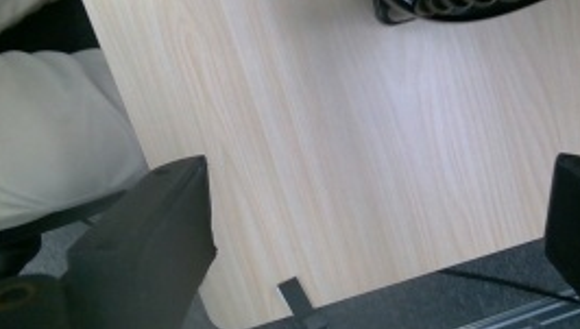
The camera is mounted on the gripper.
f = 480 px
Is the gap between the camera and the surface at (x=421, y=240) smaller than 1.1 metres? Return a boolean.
True

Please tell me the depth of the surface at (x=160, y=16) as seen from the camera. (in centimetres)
It's 40.9 centimetres away.

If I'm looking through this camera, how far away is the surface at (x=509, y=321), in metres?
I'd say 1.160 metres.

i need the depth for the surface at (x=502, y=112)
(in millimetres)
The depth is 423 millimetres.

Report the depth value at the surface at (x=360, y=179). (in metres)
About 0.442 metres from the camera.

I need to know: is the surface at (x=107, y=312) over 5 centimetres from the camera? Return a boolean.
True

